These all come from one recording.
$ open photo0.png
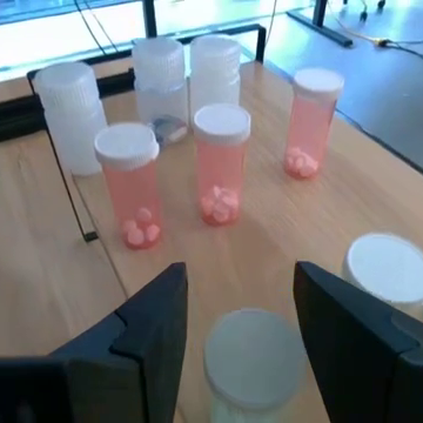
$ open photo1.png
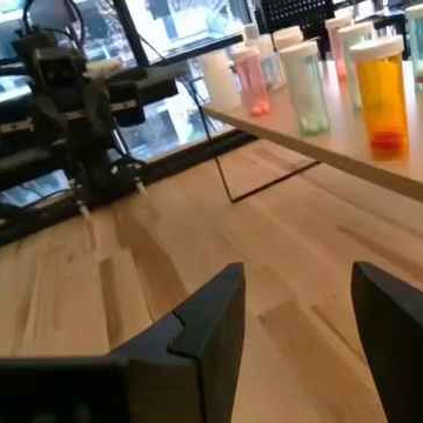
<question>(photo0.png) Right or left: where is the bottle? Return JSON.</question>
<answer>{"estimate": "right"}</answer>
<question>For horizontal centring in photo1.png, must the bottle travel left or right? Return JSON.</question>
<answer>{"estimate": "left"}</answer>
